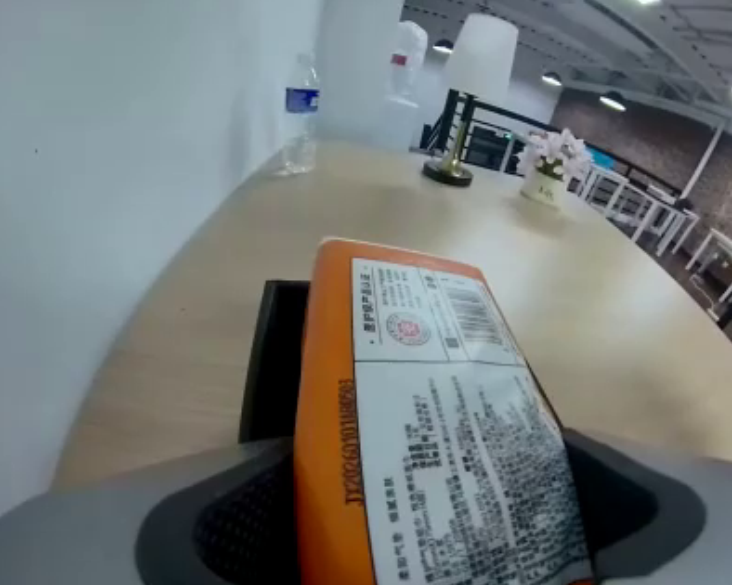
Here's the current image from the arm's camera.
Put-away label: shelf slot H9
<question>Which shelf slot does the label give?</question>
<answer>The label gives shelf slot H9.</answer>
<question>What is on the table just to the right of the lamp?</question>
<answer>a pot of flowers</answer>
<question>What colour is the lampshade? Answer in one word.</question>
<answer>White</answer>
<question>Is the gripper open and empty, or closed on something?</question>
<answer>closed on a pack</answer>
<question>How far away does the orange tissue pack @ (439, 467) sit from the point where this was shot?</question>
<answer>5.9cm</answer>
